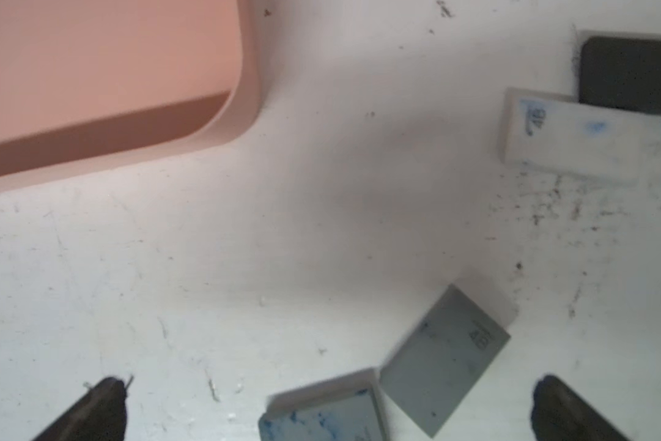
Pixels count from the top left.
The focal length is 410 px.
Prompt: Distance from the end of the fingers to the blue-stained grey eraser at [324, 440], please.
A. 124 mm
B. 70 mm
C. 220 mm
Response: B.

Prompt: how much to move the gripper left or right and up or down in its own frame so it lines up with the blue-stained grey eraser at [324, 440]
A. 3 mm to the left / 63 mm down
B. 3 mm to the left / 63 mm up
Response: A.

